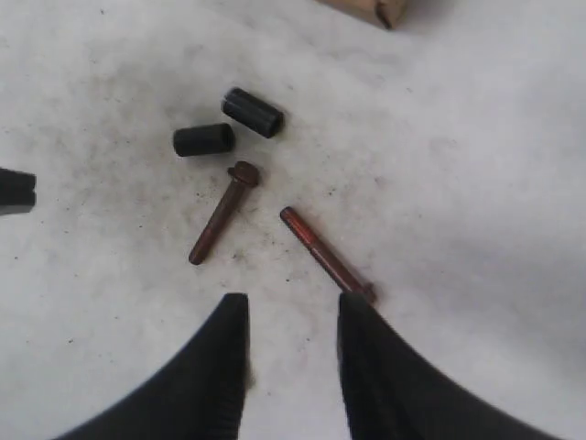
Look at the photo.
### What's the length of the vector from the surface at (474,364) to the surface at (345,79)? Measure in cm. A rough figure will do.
Straight line: 17 cm.

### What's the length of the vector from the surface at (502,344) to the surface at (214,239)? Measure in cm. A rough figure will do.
Straight line: 17 cm.

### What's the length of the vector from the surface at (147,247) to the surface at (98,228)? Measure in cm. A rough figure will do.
Straight line: 4 cm.

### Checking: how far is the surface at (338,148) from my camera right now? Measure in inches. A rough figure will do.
That's 10 in.

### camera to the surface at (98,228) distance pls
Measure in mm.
Depth: 318 mm.

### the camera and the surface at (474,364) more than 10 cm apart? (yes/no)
yes

